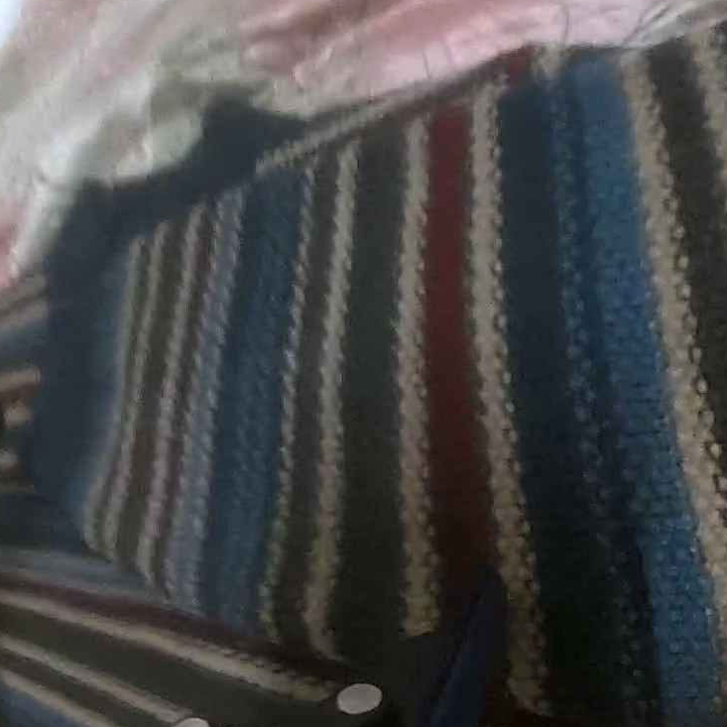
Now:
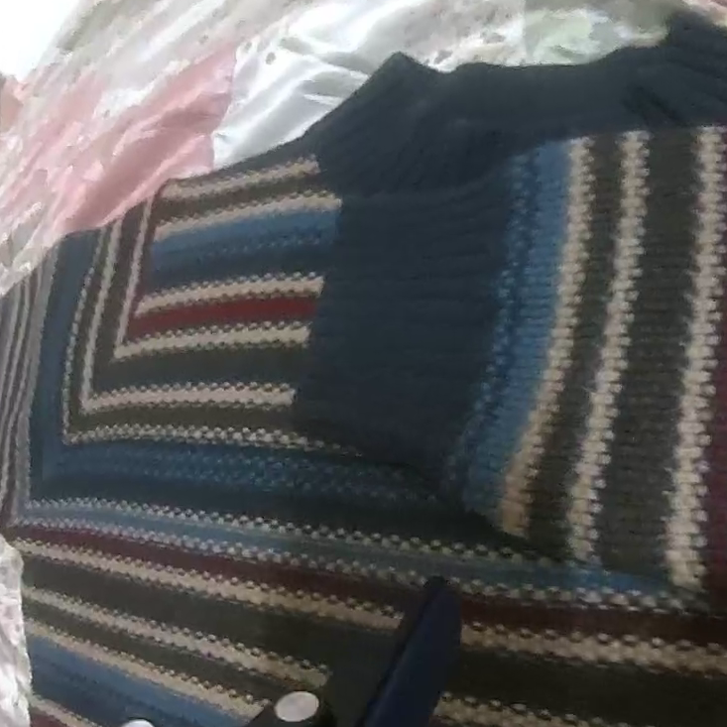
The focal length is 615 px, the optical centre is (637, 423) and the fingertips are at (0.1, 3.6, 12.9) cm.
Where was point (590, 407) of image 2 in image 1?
[122, 457]
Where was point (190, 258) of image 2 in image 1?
out of view
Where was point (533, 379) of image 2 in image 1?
[106, 436]
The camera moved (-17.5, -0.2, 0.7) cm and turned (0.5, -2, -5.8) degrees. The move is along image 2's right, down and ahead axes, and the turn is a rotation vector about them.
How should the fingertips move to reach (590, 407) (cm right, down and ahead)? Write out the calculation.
In image 1: (122, 457)
Lens distortion: too large to triangulate
Depth ≈ 17.0 cm
Right of the camera = (x - centre x) * depth / focal length = (590 - 637) * 17.0 / 615 = -1.3 cm
Down from the camera = (y - centre y) * depth / focal length = (407 - 423) * 17.0 / 615 = -0.4 cm
From the fingertips = (right, down, depth) - fingertips = (-1.3, -0.4, 17.0) - (0.1, 3.6, 12.9) = (-1.4, -4.0, 4.1) cm
Between the fingers? no
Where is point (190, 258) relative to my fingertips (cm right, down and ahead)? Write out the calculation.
In image 1: out of view, so can't triangulate
Depth ≈ 21.6 cm
Right of the camera ≈ -20.2 cm
Down from the camera ≈ -7.5 cm
From the fingertips = (right, down, depth) - fingertips = (-20.2, -7.5, 21.6) - (0.1, 3.6, 12.9) = (-20.3, -11.1, 8.7) cm
Between the fingers? no
